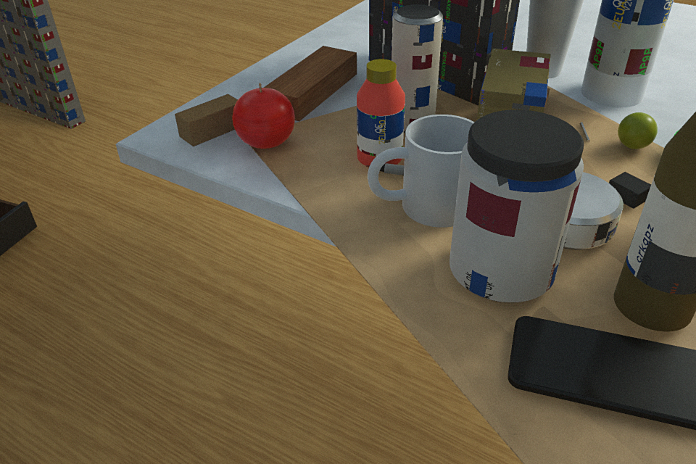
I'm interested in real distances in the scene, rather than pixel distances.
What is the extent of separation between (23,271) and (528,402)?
136.2cm

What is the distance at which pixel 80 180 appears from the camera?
5.798 feet

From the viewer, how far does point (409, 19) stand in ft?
2.12

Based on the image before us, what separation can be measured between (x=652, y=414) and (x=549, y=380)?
6.8 cm

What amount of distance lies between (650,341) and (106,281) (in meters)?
1.25

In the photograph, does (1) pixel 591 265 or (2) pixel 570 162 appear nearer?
(2) pixel 570 162

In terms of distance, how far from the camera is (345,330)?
4.294 feet

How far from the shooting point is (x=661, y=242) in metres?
0.44

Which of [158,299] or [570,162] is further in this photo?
[158,299]

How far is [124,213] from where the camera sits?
164.1 centimetres

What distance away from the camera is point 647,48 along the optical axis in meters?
0.73

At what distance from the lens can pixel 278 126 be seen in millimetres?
671

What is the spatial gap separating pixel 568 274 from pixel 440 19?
29.7 cm

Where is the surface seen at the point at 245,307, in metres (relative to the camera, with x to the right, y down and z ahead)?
(-0.224, 0.165, 1.365)

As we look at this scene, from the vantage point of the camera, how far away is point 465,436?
1.11 m

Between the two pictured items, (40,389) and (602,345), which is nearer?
(602,345)

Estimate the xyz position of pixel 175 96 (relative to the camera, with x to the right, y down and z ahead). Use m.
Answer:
(-0.595, -0.467, 2.163)
